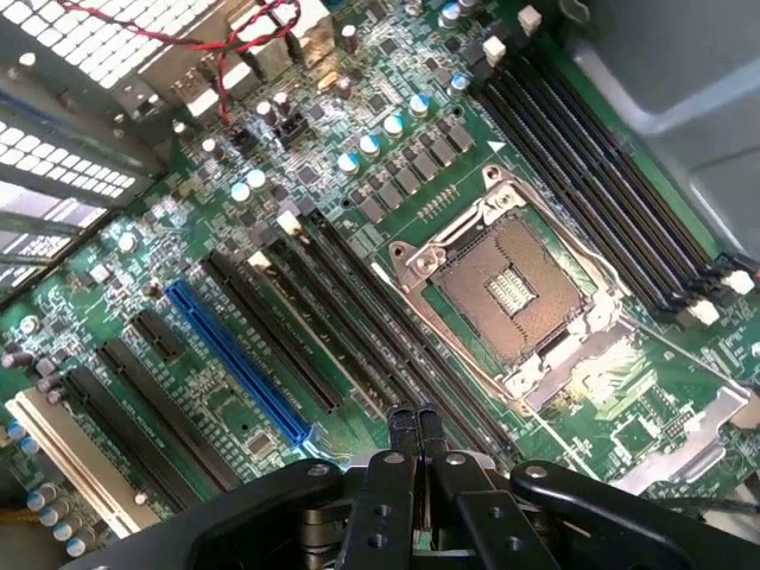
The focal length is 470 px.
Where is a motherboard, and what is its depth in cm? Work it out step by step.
Position in the image: (416, 216)
Edge pixels: (24, 293), (707, 229)
Size in pixels = √((707 − 24)² + (293 − 229)²) = 686 px
Physical size ≈ 31.8 cm
Distance from the camera = focal length × physical size ÷ size in pixels = 470 × 31.8 ÷ 686 = 21.8 cm
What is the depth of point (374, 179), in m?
0.213
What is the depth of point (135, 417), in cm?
21.5
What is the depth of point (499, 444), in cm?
21.3
